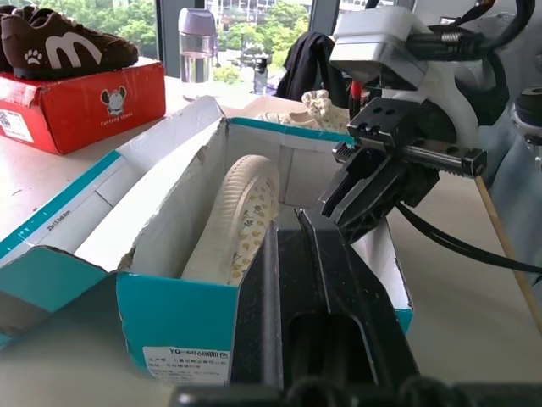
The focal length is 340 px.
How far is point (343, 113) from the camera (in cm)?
48.8
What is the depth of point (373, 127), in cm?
18.5
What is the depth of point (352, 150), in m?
0.213
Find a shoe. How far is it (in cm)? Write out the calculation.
Position in the image: (32, 42)
Edge pixels: (65, 17), (73, 75)
Size in the image = √((73 − 65)² + (75 − 17)²) = 59 px
True size ≈ 6.3 cm
Distance = focal length × true size / size in the image = 340 × 6.3 / 59 = 36.3 cm
